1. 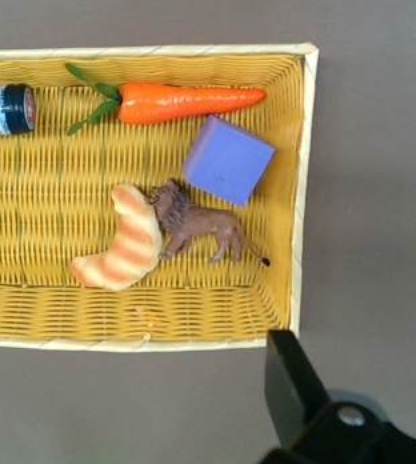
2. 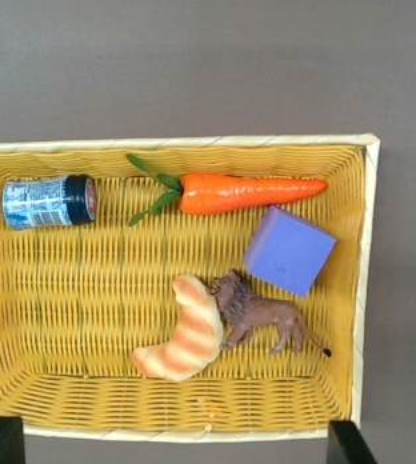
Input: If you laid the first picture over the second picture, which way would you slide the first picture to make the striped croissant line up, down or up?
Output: Down
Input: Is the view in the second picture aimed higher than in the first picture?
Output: Yes
